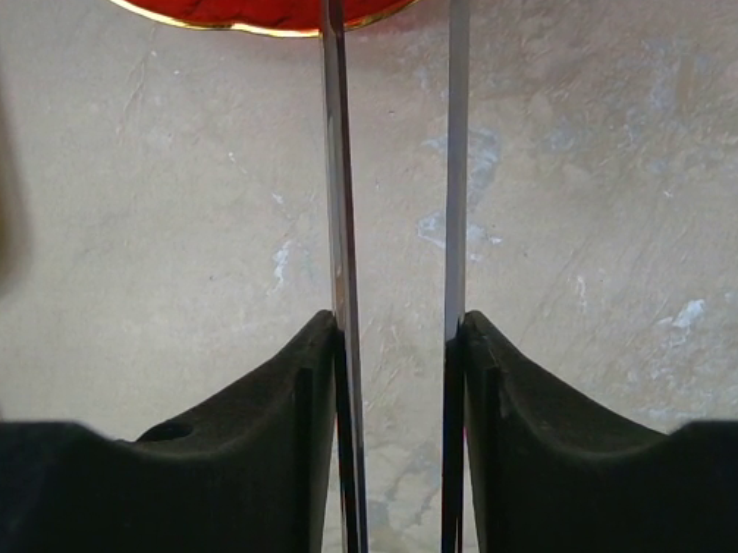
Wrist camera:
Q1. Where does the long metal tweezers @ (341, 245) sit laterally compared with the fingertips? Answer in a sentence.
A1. The lateral move that lines the hand up with the long metal tweezers @ (341, 245) is 2.8 centimetres left.

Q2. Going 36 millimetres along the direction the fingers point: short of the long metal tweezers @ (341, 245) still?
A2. Yes.

